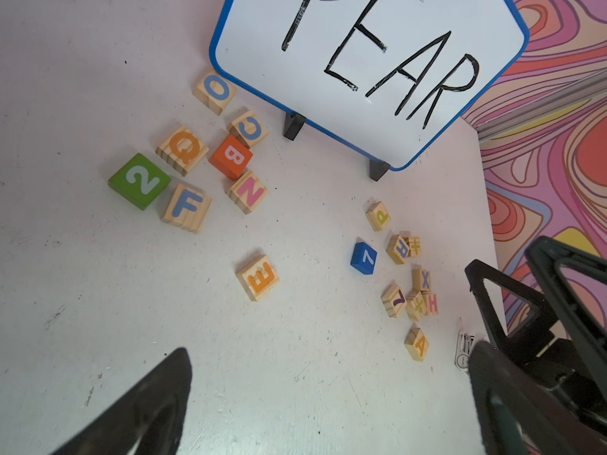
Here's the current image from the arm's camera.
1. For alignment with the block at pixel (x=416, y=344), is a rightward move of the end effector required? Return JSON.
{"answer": true}
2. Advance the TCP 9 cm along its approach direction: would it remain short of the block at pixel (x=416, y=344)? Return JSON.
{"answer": true}
